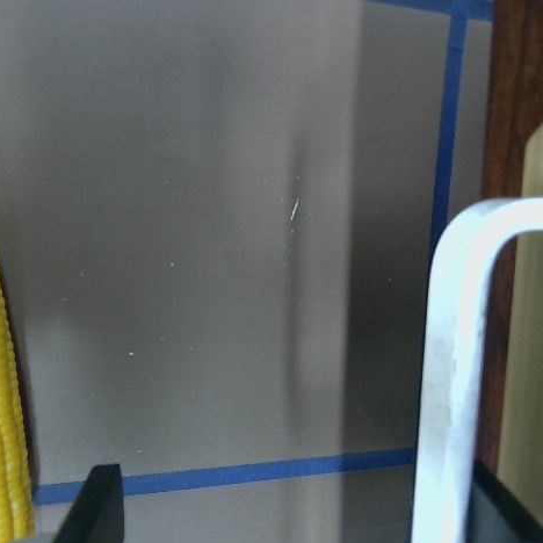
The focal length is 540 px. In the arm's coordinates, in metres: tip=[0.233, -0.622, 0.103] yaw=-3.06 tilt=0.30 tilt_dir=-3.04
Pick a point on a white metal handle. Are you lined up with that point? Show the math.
White metal handle: pixel (450, 370)
Spot straight below the gripper: (202, 378)
Error right in the picture ~ 0.026 m
Error up in the picture ~ 0.039 m
Picture right, in the arm's axes = (cos(yaw), sin(yaw)) = (cos(-3.06), sin(-3.06)) = (-0.997, -0.082)
Picture up, in the arm's axes = (-sin(yaw), cos(yaw)) = (0.082, -0.997)
Move = error right * picture right + error up * picture up = 0.026 * (-0.997, -0.082) + 0.039 * (0.082, -0.997) = (-0.023, -0.041) m
New position = tip + move = (0.233, -0.622) + (-0.023, -0.041) = (0.210, -0.663) m
Distance to move = sqrt((-0.023)**2 + (-0.041)**2) = 0.047 m
Lined up (within 0.02 m)? 0.047 >= 0.02, so no
